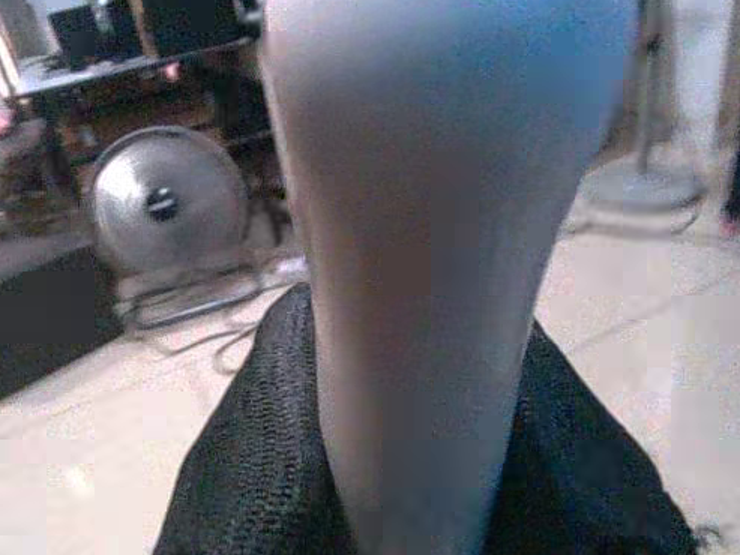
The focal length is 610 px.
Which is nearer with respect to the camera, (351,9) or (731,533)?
(351,9)

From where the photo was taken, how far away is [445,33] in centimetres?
5.6

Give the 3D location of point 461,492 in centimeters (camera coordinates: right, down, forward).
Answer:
(0.9, 2.1, 6.1)

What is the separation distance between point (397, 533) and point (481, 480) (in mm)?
10

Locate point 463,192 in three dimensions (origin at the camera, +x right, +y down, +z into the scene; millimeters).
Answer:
(9, -8, 60)

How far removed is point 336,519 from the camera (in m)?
0.061

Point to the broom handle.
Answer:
(446, 210)

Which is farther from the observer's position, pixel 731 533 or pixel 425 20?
pixel 731 533

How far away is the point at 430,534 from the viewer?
6.3 centimetres

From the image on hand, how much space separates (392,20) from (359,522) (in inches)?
1.91

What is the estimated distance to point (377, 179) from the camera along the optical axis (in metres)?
0.061

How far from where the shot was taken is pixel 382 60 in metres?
0.057

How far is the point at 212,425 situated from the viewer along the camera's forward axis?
0.072m

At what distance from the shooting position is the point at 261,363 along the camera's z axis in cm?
6.8

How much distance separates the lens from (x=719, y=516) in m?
0.924
